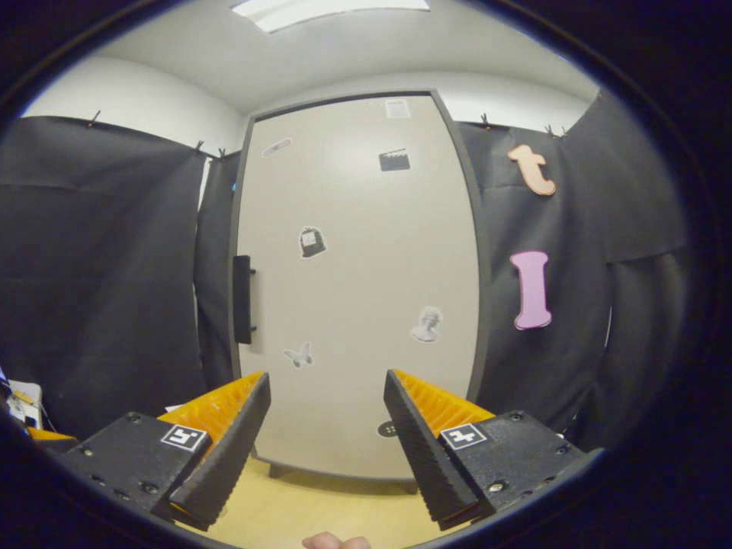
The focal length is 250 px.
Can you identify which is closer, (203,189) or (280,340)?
(280,340)

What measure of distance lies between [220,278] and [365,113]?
92.3 cm

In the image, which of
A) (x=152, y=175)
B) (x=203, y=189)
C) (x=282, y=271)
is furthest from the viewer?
(x=203, y=189)

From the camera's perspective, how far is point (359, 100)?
0.36 meters

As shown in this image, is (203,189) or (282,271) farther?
(203,189)

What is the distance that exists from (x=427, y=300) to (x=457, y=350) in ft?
0.29

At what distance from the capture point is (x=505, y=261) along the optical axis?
0.82m

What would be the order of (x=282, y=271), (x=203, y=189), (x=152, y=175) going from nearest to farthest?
(x=282, y=271) → (x=152, y=175) → (x=203, y=189)

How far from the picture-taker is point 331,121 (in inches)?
14.42

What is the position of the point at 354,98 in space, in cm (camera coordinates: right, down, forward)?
(-0.2, -39.3, 36.6)

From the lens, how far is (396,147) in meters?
0.34

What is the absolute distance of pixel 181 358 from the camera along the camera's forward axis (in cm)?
79.6

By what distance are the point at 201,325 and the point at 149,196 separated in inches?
29.84

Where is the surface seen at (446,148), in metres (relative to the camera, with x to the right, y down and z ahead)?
(0.137, -0.223, 0.326)

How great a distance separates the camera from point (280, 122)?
388mm

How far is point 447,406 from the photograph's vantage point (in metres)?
0.10

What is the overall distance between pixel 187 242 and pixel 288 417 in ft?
3.29

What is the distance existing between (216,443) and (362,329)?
27.4 cm

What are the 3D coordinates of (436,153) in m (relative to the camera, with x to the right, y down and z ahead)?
(0.118, -0.210, 0.328)

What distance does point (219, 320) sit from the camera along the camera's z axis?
90.2cm

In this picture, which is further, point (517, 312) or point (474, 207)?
point (517, 312)

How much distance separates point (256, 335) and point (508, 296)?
84.2 centimetres

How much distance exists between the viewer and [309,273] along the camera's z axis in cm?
34.4
